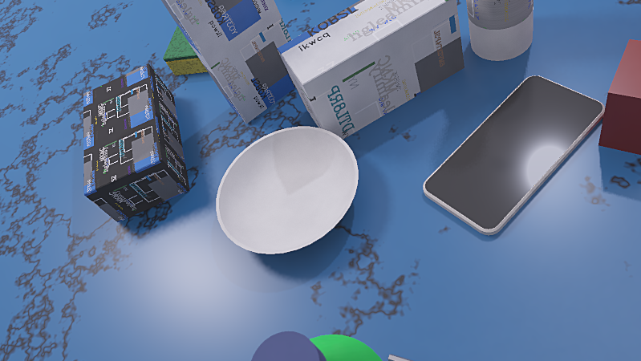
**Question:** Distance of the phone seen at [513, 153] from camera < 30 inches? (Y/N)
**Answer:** Y.

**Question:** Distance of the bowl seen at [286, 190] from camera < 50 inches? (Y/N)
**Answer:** Y.

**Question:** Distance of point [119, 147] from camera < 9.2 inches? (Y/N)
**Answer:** N.

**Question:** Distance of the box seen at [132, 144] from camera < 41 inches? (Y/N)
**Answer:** Y.

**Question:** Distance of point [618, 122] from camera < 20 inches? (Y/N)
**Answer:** Y.

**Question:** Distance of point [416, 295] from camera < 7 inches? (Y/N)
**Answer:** N.

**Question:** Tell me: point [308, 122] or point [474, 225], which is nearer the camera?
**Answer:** Closer: point [474, 225]

